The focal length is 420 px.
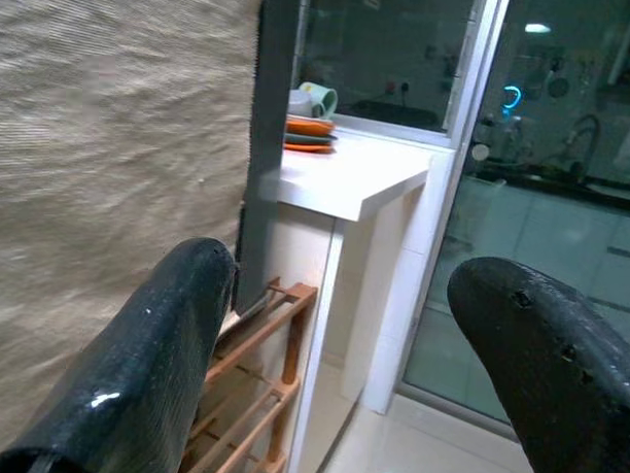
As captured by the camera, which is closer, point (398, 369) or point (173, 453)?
point (173, 453)

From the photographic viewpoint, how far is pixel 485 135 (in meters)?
1.070

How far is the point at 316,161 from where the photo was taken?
840 mm

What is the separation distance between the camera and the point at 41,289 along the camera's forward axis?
242mm

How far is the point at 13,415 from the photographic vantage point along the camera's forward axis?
0.805ft

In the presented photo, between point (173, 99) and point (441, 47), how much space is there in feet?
2.892

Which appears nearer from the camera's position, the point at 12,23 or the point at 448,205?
the point at 12,23

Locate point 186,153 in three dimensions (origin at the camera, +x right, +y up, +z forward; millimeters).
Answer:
(-101, 65, 321)

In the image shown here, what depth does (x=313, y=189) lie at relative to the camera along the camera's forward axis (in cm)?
58.6

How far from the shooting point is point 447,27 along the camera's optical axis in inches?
38.51

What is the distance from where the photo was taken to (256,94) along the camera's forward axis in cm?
39.8

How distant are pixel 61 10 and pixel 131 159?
0.091 meters

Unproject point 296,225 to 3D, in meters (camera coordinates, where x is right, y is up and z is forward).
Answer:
(-0.029, 0.017, 0.628)

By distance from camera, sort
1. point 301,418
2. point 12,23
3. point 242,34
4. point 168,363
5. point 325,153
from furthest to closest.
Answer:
1. point 325,153
2. point 301,418
3. point 242,34
4. point 12,23
5. point 168,363

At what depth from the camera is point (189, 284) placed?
0.074 metres

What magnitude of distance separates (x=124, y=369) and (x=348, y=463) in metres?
1.083

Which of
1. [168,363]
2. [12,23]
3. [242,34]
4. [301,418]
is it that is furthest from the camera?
[301,418]

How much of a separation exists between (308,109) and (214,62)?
0.617 meters

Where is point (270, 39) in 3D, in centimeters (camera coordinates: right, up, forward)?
(-4.3, 18.8, 39.0)

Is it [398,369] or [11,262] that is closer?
[11,262]

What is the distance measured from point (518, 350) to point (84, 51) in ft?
0.853

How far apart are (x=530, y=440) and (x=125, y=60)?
0.280 metres

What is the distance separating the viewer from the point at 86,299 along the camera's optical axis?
0.890ft
